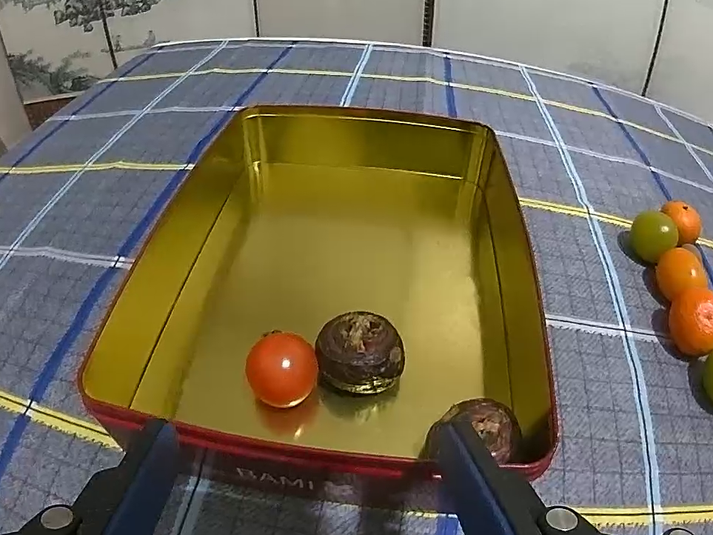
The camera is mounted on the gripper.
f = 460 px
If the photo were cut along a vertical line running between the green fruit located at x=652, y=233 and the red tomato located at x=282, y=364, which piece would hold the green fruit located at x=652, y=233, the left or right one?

Right.

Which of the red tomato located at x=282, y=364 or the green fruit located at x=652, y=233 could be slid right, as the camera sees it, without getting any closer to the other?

The green fruit.

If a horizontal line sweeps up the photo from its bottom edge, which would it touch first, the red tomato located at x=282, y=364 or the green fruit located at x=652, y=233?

The red tomato.

